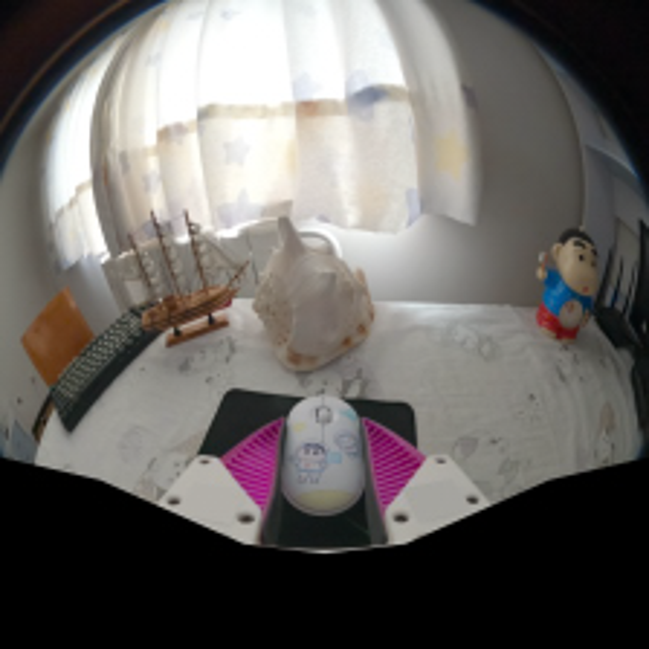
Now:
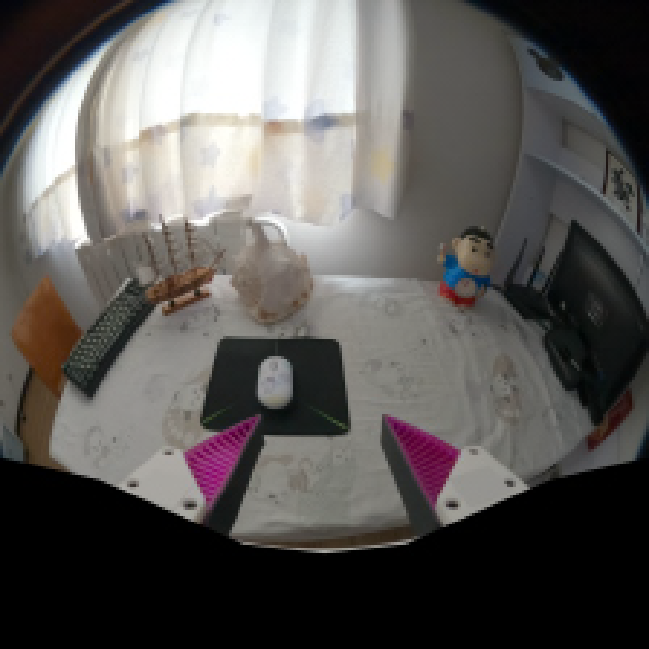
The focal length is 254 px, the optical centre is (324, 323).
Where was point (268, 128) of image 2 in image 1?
[300, 111]
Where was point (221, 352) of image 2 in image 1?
[223, 411]
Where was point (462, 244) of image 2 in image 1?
[564, 252]
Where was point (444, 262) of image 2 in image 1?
[545, 278]
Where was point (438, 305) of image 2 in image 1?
[541, 341]
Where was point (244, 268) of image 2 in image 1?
[267, 285]
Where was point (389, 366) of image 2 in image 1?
[488, 445]
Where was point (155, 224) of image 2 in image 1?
[179, 237]
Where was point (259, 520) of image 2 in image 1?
out of view
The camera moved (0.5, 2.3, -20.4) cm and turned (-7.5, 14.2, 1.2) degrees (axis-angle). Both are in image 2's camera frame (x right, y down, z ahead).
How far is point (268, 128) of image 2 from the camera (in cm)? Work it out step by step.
In image 1: (300, 111)
Lens distortion: too large to triangulate
Depth ≈ 50.8 cm
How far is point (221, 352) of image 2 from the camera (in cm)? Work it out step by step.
In image 1: (223, 411)
Lens distortion: too large to triangulate
Depth ≈ 47.5 cm
